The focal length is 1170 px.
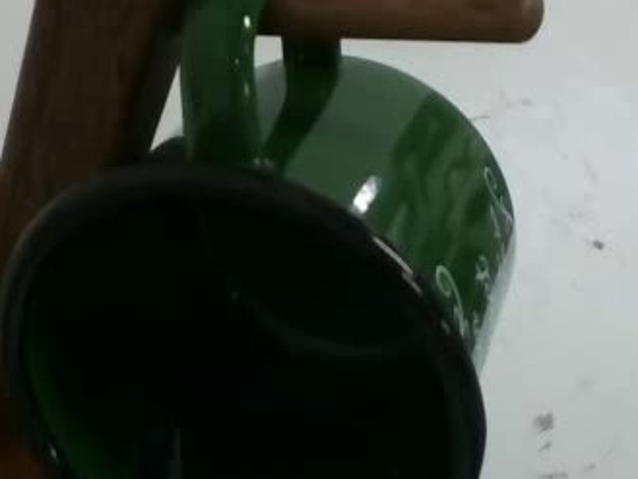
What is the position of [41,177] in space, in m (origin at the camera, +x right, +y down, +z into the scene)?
(-0.050, -0.011, 0.210)

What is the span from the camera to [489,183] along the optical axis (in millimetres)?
227

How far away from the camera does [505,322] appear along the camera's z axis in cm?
40.2

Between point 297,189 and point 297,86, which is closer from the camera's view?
point 297,189

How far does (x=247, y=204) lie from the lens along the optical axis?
180 mm

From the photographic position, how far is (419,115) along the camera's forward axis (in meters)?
0.217

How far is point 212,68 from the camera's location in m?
0.180

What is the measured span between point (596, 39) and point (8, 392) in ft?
1.325

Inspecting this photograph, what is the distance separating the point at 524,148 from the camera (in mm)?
475

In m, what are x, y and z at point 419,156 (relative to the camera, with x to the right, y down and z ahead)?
(0.017, -0.015, 0.207)

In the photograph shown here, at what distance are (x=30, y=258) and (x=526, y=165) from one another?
301 millimetres

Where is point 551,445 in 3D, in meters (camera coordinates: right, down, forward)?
(0.073, 0.065, 0.373)

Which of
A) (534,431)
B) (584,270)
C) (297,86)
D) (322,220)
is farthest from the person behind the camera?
(584,270)

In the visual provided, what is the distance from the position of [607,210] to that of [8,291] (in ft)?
1.027

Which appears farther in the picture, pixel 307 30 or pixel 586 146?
pixel 586 146

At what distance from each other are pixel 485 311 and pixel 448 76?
29.1 cm

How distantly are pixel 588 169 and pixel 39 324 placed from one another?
313 mm

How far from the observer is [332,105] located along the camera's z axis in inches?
8.11

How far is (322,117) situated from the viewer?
20.1cm

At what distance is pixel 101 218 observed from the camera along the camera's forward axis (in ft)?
0.638

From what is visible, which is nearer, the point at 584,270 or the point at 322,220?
the point at 322,220

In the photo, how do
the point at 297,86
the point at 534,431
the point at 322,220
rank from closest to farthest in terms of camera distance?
1. the point at 322,220
2. the point at 297,86
3. the point at 534,431

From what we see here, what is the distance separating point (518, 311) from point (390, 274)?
239mm
